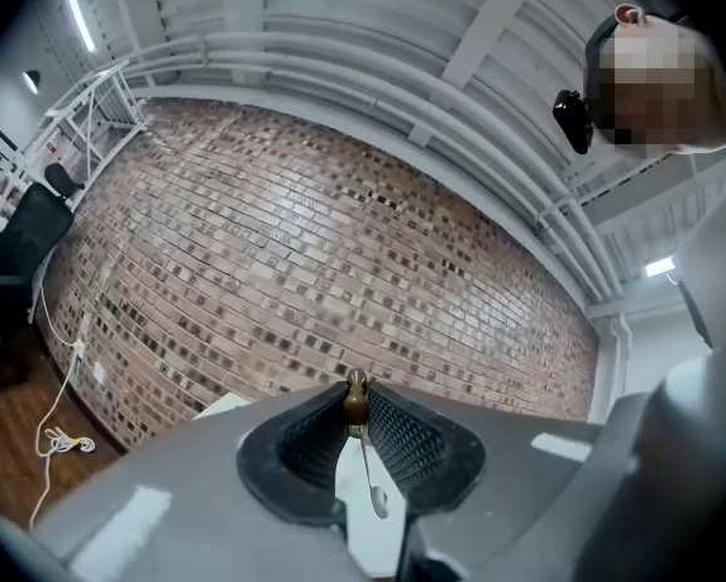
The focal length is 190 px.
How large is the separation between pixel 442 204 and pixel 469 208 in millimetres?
266

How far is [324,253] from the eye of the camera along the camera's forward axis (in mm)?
867

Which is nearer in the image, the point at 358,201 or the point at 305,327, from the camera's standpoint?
the point at 305,327

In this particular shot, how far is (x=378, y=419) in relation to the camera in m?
0.094

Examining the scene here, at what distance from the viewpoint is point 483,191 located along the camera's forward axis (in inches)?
52.02

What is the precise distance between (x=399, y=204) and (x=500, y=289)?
2.829 feet

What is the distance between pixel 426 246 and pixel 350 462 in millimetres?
1068

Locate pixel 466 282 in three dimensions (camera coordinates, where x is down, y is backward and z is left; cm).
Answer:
(-5.0, -105.7, -60.7)

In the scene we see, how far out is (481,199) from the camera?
1.284 meters

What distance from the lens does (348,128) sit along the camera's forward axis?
1.103 meters

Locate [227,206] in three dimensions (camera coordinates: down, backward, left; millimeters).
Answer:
(-428, -786, 675)

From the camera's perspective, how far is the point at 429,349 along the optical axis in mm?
903

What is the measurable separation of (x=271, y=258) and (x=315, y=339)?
41.1 centimetres

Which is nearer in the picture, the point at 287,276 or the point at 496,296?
the point at 287,276

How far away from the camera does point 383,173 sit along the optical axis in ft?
3.536

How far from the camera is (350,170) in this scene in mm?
1021

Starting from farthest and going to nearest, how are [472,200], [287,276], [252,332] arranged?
[472,200]
[287,276]
[252,332]

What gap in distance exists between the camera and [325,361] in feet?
2.516

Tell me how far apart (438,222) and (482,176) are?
30.21 inches

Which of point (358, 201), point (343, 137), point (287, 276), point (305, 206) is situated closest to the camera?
point (287, 276)

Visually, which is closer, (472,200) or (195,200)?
(195,200)

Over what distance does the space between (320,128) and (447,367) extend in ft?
5.469

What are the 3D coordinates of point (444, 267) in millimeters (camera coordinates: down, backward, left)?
(-133, -1035, -460)
